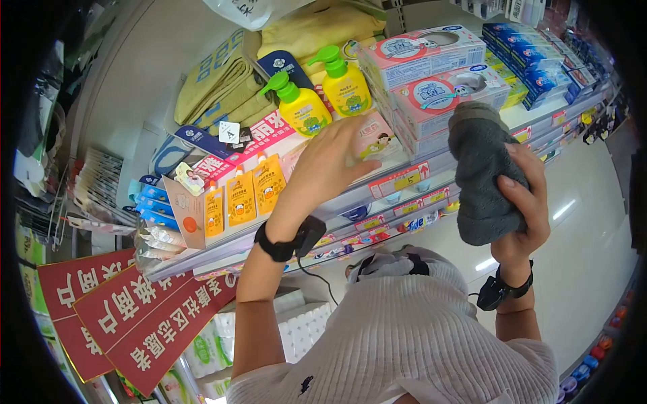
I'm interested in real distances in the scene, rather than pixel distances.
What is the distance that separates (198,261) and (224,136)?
352 mm

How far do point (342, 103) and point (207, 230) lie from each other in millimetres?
399

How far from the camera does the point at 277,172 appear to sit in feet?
1.23

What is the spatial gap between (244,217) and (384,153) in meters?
0.29

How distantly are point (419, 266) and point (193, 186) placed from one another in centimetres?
53.7

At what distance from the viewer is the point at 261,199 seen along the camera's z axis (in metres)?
0.38

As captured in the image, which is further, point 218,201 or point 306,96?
point 218,201

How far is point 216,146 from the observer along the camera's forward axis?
35.8 centimetres

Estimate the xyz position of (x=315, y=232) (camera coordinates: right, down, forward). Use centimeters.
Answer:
(-2.4, 4.5, 30.0)

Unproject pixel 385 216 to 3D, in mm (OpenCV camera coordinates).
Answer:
(156, 42, 587)

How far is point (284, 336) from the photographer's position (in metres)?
0.83

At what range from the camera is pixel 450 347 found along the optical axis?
0.507 ft

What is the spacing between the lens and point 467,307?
0.874 feet

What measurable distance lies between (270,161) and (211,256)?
27.9 cm

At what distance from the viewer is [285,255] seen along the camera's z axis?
0.27m

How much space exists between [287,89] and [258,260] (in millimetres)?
247

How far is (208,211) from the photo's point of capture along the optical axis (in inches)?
17.05

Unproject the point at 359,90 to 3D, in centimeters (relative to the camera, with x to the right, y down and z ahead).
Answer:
(4.4, -17.8, 29.6)

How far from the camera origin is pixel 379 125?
31.9 centimetres
